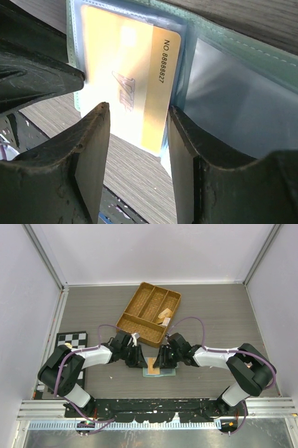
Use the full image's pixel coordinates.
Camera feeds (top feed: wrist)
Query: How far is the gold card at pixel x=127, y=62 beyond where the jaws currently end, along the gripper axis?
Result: Approximately 16 millimeters.
